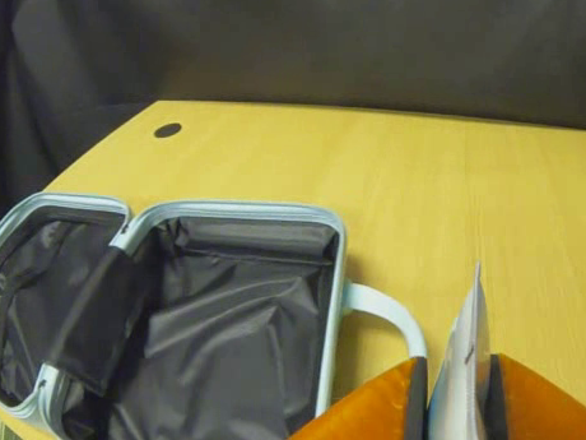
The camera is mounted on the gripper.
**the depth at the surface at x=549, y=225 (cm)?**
40 centimeters

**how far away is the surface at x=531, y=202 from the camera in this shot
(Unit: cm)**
44 centimeters

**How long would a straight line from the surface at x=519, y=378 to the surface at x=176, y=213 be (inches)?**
15 inches

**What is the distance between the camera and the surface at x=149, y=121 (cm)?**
80 centimeters

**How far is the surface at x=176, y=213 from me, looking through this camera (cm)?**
43 centimeters

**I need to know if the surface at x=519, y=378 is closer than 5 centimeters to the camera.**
no

